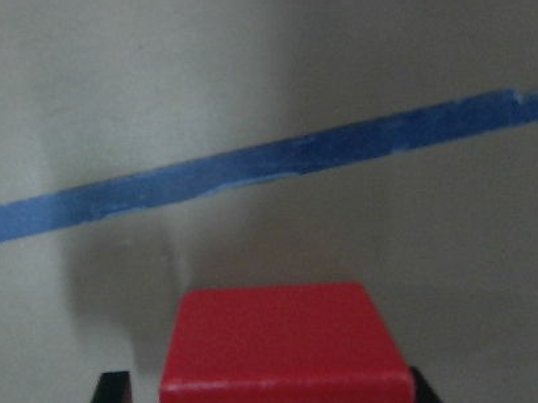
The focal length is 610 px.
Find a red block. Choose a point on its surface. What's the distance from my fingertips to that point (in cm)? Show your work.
Where the fingertips would meet: at (256, 397), depth ≈ 16.0 cm
Red block: at (288, 390), depth ≈ 11.6 cm
Ahead = object depth − fingertip depth = 11.6 − 16.0 = -4.4 cm
Right of the fingertips ≈ 0.3 cm
Down from the fingertips ≈ -1.7 cm
Straight-line distance = √(ahead² + right² + down²) = √((-4.4)² + 0.3² + (-1.7)²) = 4.7 cm
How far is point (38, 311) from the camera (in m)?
0.17
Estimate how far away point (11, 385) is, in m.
0.17
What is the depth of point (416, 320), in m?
0.16
